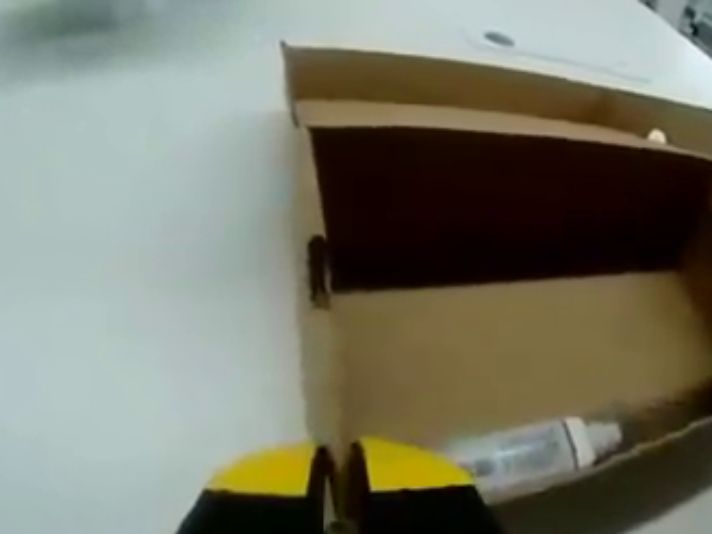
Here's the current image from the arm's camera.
Operator: Could you estimate how much farther the point at (x=105, y=74) is from the camera than the point at (x=202, y=331)?
Options: 13.7cm | 26.3cm | 50.8cm
Robot: 13.7cm
Operator: From this vantage point, how far off is the point at (x=189, y=459)?
Options: 18.2cm | 11.1cm
Robot: 18.2cm
Operator: How far is the point at (x=202, y=331) to the point at (x=689, y=200)?
Options: 88.8cm | 32.5cm | 53.7cm
Robot: 32.5cm
Operator: Length of the straight line joining the point at (x=498, y=424) and the point at (x=189, y=459)?
Options: 6.4cm | 9.6cm | 14.5cm
Robot: 14.5cm
Operator: Please tell me the depth of the point at (x=298, y=79) as seen from the camera.
Options: 6.8cm | 31.9cm | 19.1cm | 11.4cm
Robot: 31.9cm
Operator: Looking at this photo, what's the depth of the point at (x=380, y=387)?
Options: 36.8cm | 21.4cm | 7.3cm | 12.5cm
Robot: 21.4cm
Operator: Check whether the distance from the camera to the point at (x=498, y=424) is below 40cm.
Options: No | Yes
Robot: Yes
